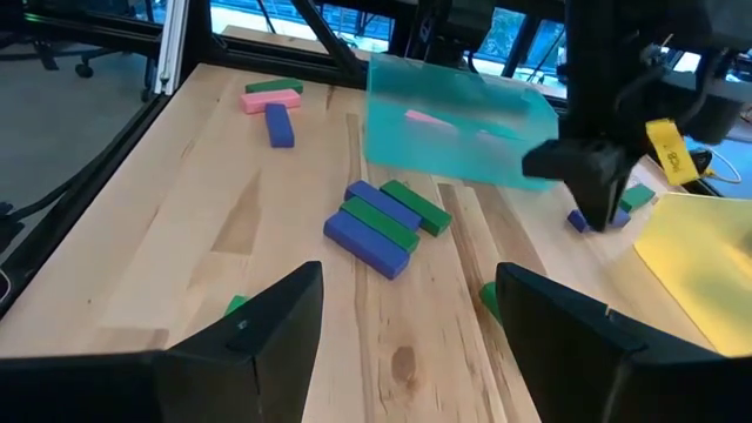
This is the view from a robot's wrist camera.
Which wording, closer to or farther from, turns 'the pink block near (x=254, y=100) is ___ the lens than the blue block near (x=369, y=246)' into an incorrect statement?

Closer to

Using only one horizontal arrow key, which one, right or left, walks a crosshair from the blue block near (x=369, y=246) onto the pink block near (x=254, y=100)?

Left

A crop window is centered on the blue block near (x=369, y=246). To re-center it on the pink block near (x=254, y=100), which way should it slide, right or left?

Left

